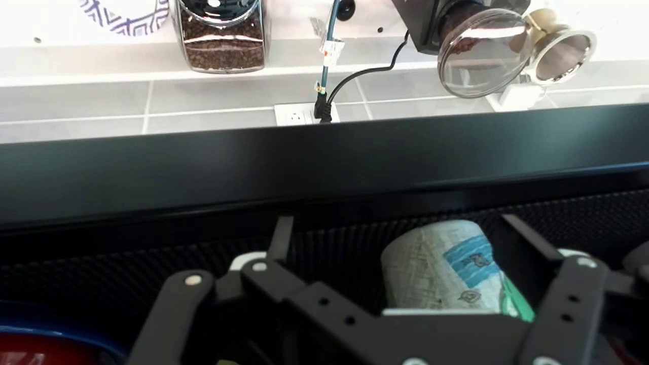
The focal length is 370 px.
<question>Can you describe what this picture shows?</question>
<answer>A black gripper reaches into a dark open drawer holding a pale wrapped item, with a counter, a jar of brown contents and a power outlet beyond it.</answer>
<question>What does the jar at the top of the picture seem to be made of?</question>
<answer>Clear glass or plastic</answer>
<question>Which is the more distant of point (x=186, y=312) and point (x=130, y=186)?</question>
<answer>point (x=130, y=186)</answer>
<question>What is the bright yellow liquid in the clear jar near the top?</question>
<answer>It's dark brown grains, not yellow liquid.</answer>
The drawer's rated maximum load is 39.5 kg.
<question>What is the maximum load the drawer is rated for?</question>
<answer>The drawer is rated for a maximum load of 39.5 kg.</answer>
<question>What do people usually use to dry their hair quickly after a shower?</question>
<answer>A hair dryer</answer>
